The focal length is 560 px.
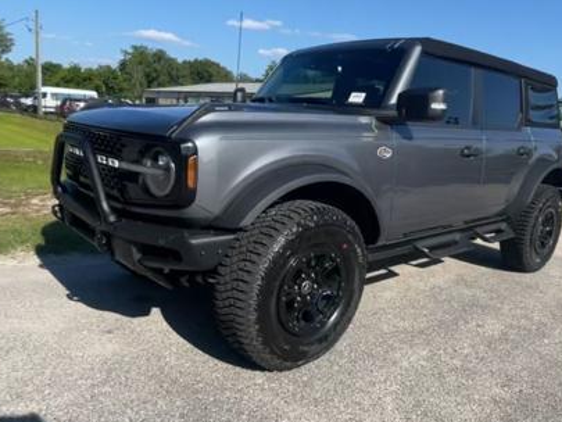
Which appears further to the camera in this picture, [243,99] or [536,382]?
[243,99]

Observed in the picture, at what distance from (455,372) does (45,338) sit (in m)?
2.55

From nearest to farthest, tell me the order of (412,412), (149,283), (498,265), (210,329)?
(412,412) < (210,329) < (149,283) < (498,265)

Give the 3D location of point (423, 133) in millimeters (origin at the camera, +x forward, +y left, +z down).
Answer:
(3922, -1021, -550)

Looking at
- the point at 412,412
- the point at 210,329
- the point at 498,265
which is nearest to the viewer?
the point at 412,412

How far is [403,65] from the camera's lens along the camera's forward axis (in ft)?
12.7

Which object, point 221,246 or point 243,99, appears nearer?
point 221,246

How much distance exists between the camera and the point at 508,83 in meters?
5.01

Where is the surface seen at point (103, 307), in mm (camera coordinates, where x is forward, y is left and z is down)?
(4136, 1286, 700)

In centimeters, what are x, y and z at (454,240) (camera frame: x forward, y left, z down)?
(452, -143, 25)

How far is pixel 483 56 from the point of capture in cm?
464

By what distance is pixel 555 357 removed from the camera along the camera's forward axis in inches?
145

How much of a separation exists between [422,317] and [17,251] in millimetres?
3765

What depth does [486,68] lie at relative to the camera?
4.68 m

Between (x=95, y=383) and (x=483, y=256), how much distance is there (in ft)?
15.7

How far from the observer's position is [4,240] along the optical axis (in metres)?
5.65

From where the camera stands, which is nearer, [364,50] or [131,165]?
[131,165]

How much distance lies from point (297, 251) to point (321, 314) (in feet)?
1.78

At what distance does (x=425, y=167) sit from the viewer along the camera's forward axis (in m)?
3.96

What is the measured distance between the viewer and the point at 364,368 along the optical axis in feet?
11.1

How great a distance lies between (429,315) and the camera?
4.32 m

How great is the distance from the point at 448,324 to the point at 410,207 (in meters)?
0.97

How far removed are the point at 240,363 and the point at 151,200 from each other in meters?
1.11
